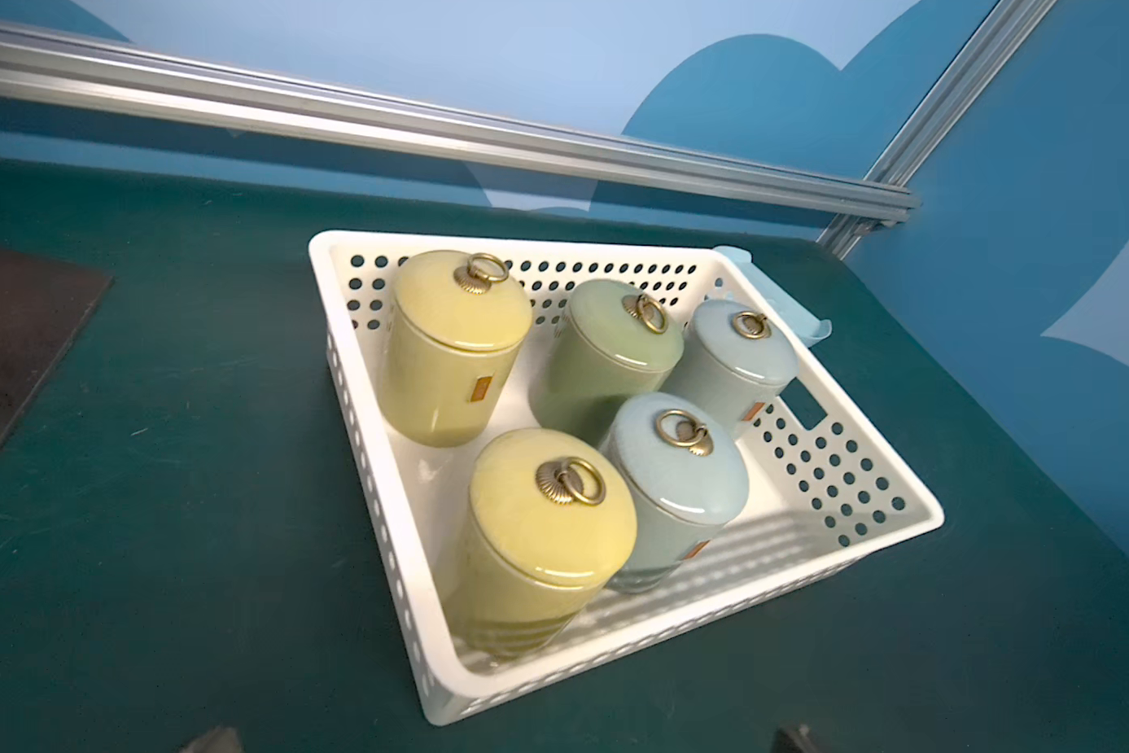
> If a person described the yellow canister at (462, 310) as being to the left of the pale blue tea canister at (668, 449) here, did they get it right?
yes
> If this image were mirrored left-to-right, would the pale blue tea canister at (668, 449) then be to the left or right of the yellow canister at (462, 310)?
left
